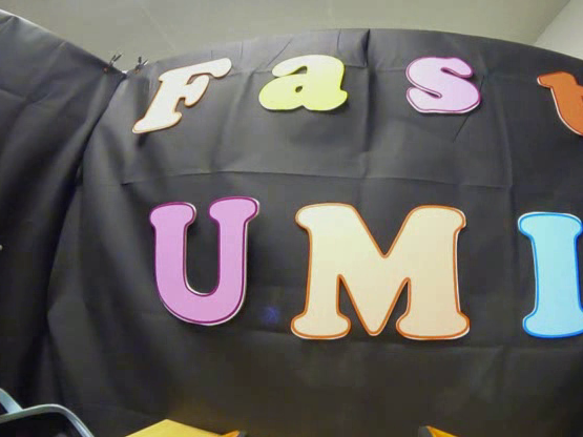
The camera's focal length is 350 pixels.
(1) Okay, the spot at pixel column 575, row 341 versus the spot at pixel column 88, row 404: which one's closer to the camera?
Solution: The spot at pixel column 575, row 341
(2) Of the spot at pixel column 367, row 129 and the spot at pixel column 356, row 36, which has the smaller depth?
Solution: The spot at pixel column 367, row 129
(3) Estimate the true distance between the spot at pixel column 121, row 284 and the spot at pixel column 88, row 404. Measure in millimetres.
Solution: 462 mm
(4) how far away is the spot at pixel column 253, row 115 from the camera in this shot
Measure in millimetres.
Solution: 889 mm
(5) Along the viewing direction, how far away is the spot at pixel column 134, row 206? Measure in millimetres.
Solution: 870 mm
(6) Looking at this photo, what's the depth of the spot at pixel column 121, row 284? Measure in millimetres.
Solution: 805 mm
